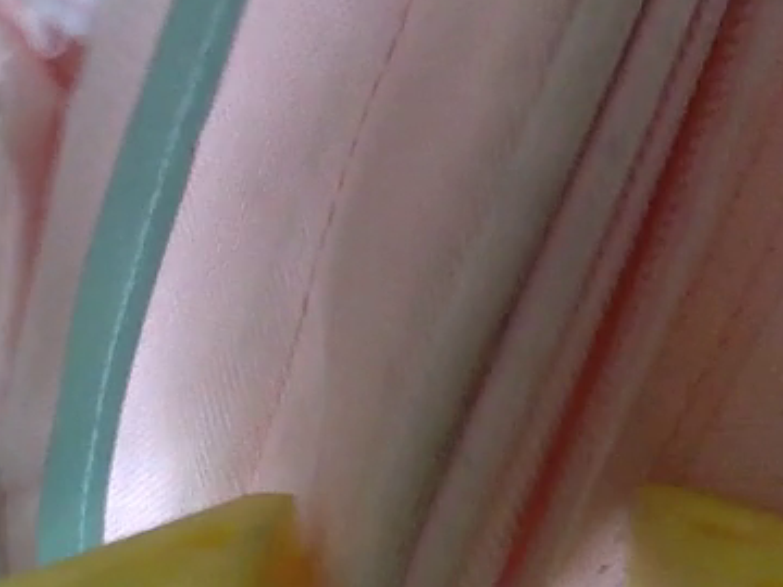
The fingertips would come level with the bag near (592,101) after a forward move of 17 millimeters.
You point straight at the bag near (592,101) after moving 14 millimeters to the right and 43 millimeters up.
